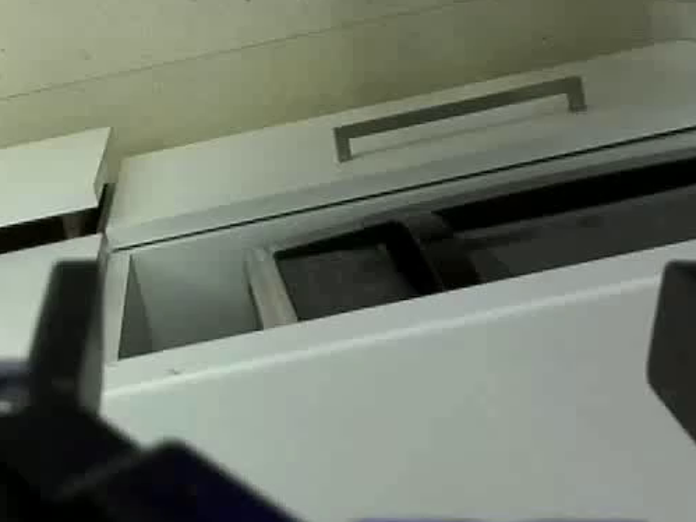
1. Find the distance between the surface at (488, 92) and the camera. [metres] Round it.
I'd estimate 1.14 m.
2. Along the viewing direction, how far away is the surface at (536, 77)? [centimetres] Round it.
Estimated at 127 cm.
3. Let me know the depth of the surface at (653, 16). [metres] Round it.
1.38 m.
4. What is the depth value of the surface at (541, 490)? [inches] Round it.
The surface at (541, 490) sits about 21 in away.
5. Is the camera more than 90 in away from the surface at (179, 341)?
no
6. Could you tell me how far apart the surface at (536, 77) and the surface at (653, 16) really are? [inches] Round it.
About 9 in, straight-line.
